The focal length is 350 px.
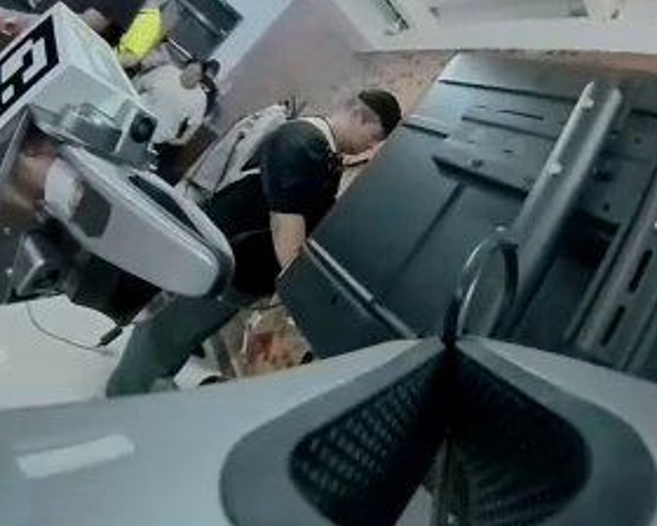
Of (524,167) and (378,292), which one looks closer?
(524,167)

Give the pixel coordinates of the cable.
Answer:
[468,285]

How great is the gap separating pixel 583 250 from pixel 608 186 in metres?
0.075

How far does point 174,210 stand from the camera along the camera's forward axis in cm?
21.8

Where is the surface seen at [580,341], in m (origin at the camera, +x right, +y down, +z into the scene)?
(0.208, 0.081, 0.259)

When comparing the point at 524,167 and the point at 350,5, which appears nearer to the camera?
the point at 524,167

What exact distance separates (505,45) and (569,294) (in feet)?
6.121

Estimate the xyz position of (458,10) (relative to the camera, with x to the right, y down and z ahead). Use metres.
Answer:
(0.852, -1.846, 2.048)

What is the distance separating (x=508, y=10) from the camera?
5.581 ft

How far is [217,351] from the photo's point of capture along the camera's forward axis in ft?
7.611

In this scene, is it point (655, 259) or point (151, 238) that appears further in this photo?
point (655, 259)

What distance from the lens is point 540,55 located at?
4.336ft

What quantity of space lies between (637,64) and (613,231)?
1352 millimetres

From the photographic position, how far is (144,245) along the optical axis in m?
0.173

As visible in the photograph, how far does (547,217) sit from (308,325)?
1.386 ft

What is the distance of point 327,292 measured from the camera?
2.003ft

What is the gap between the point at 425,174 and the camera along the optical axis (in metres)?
0.600

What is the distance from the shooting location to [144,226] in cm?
17.0
